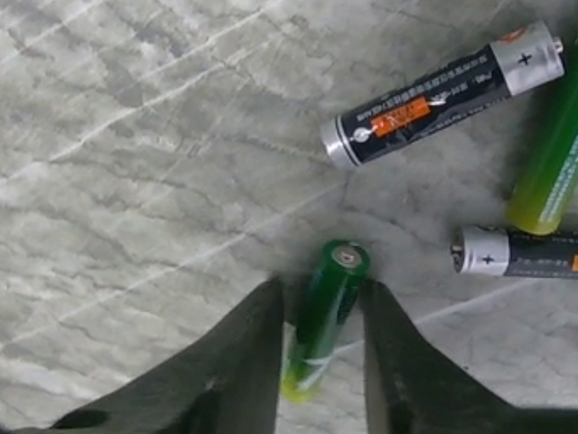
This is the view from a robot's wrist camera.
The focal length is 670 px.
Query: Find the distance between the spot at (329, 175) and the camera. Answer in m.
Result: 0.132
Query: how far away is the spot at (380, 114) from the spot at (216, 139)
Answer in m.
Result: 0.033
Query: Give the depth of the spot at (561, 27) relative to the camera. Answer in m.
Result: 0.110
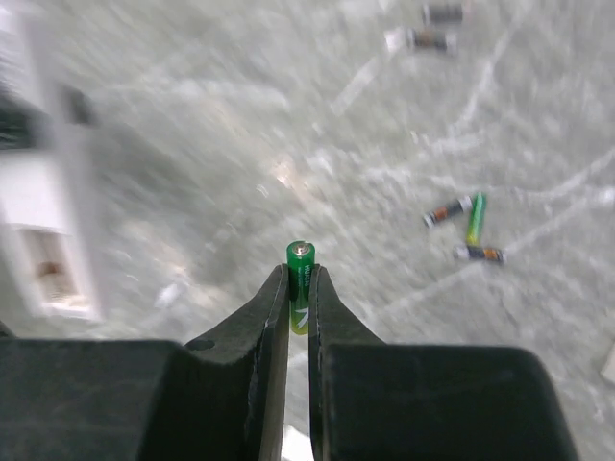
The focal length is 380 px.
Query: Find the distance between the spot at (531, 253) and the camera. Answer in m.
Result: 0.325
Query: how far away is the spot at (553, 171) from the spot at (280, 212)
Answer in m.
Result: 0.243
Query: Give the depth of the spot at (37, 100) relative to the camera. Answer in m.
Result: 0.140
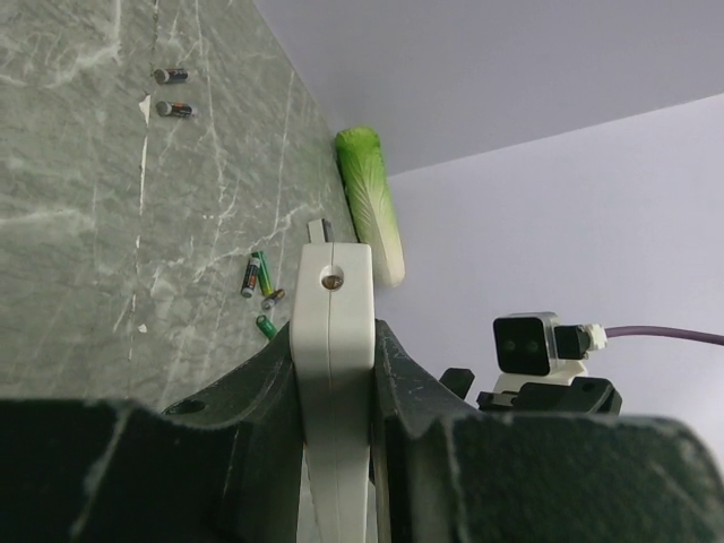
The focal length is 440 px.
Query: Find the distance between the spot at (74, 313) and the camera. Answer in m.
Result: 0.230
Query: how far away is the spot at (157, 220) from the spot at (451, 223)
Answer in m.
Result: 0.693
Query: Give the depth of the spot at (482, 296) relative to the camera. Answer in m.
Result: 0.852
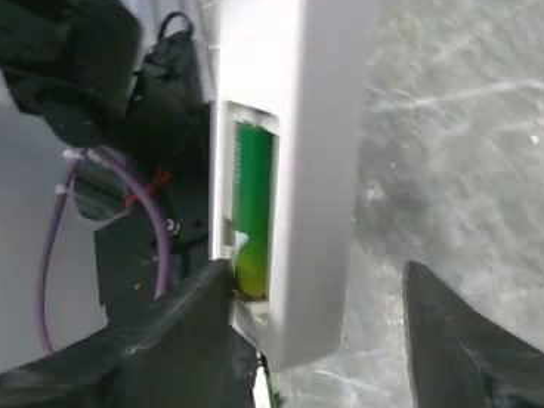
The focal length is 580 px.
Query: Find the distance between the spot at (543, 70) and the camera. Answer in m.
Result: 0.346
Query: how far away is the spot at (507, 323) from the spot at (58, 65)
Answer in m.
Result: 0.288
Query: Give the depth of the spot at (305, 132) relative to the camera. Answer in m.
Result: 0.119
